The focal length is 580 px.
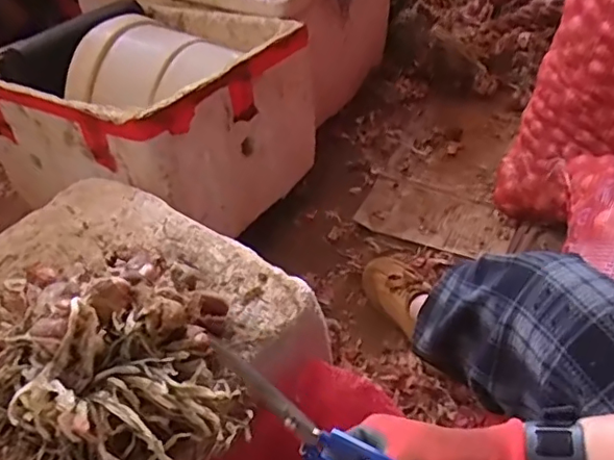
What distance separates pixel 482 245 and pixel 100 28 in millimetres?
829

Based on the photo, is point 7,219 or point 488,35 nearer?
point 7,219

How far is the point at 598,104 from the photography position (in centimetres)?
100.5

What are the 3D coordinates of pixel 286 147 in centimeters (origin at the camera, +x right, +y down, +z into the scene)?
(-4.1, -16.7, 118.3)

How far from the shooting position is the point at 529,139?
3.921ft

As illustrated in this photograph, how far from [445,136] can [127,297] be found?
110.4 cm

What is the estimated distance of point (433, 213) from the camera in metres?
1.23

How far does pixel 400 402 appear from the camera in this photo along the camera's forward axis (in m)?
0.86

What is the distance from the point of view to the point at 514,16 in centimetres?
186.9

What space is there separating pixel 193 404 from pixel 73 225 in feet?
1.21

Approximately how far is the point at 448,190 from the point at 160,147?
692 mm

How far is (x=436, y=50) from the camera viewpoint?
1618 mm

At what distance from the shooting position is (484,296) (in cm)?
56.2

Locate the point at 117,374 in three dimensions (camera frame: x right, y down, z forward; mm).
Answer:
(-158, 121, 490)

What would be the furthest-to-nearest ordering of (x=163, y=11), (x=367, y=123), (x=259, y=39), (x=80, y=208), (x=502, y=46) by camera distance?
(x=502, y=46) → (x=367, y=123) → (x=163, y=11) → (x=259, y=39) → (x=80, y=208)

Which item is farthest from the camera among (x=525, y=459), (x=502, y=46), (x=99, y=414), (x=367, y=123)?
(x=502, y=46)

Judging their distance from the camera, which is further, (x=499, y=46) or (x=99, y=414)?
(x=499, y=46)

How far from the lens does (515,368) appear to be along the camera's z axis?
0.51 meters

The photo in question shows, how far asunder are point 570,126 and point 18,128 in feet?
3.24

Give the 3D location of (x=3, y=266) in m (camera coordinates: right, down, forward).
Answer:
(-0.369, 0.045, 0.725)

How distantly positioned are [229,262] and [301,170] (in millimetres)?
602

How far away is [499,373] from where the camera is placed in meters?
0.52

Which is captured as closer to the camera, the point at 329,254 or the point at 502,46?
the point at 329,254
